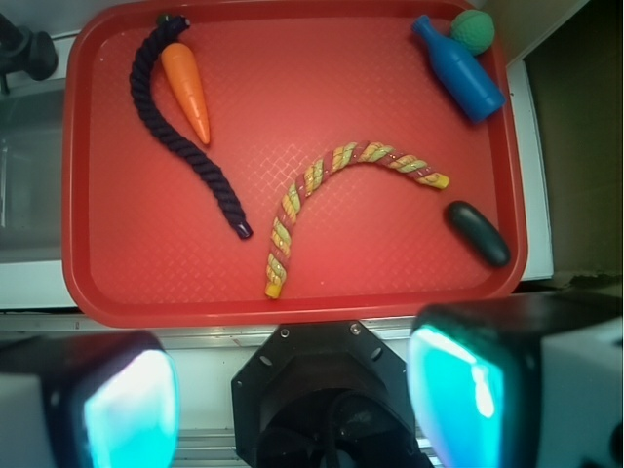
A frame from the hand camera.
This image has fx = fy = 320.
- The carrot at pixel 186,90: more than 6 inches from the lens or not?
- Yes.
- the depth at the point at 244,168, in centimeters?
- It's roughly 28.3 centimeters from the lens.
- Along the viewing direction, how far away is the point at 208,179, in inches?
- Close to 10.8 inches.
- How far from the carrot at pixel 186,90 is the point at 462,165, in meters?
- Roughly 0.255 meters in a straight line.
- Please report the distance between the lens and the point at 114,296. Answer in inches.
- That's 10.8 inches.
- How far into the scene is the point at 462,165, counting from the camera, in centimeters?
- It's 28.7 centimeters away.
